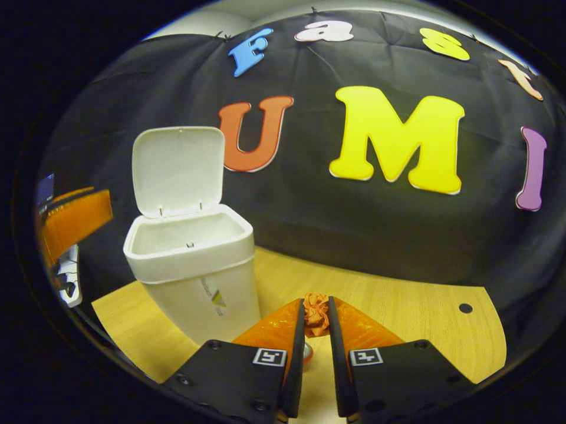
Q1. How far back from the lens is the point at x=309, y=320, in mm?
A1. 107 millimetres

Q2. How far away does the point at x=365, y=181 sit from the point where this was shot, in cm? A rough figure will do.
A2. 47 centimetres

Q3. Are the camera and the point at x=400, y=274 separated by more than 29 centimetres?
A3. yes

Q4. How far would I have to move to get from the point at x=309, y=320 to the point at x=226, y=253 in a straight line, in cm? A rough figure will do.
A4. 16 centimetres

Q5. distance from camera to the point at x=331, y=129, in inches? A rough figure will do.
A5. 19 inches

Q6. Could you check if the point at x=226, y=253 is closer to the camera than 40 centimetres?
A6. yes

